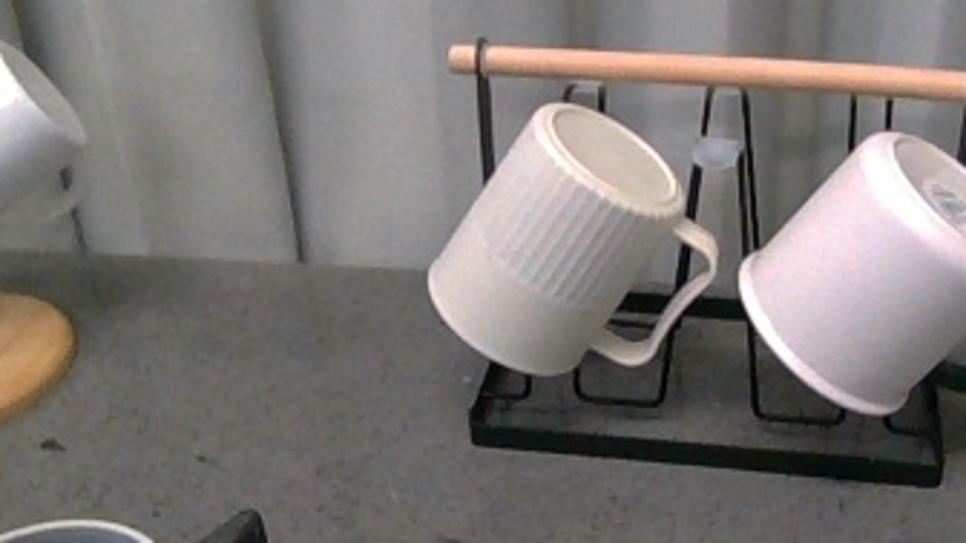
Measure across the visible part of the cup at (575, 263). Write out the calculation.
Actual span ≈ 11.5 cm
Edges: (506, 363), (654, 151)
Span in the image = √((654 − 506)² + (363 − 151)²) = 259 px
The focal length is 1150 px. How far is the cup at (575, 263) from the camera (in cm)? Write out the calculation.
Distance from the camera = focal length × actual span / span in the image = 1150 × 11.5 / 259 = 51.1 cm
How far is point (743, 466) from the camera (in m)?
0.54
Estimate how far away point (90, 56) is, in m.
0.66
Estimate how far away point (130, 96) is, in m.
0.65
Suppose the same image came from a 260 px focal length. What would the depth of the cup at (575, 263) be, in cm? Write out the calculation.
Distance from the camera = focal length × actual span / span in the image = 260 × 11.5 / 259 = 11.5 cm
